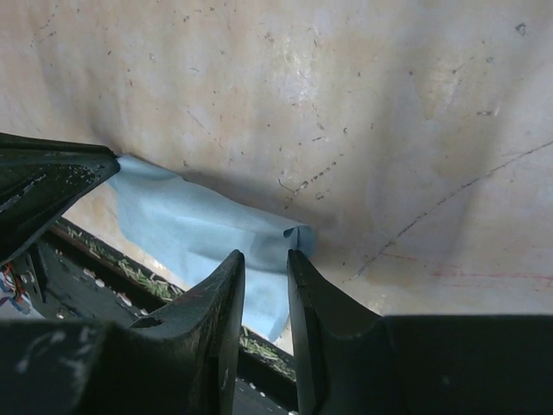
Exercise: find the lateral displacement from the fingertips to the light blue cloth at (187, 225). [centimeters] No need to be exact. left by 4 cm
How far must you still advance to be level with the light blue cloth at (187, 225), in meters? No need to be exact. approx. 0.03 m
